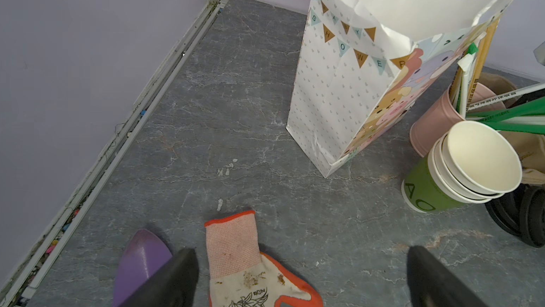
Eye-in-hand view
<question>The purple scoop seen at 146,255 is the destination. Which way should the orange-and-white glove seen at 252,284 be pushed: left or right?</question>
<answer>left</answer>
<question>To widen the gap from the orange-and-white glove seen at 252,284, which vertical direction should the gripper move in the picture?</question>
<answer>up</answer>
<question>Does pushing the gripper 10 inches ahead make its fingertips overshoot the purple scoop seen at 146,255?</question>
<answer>Yes</answer>
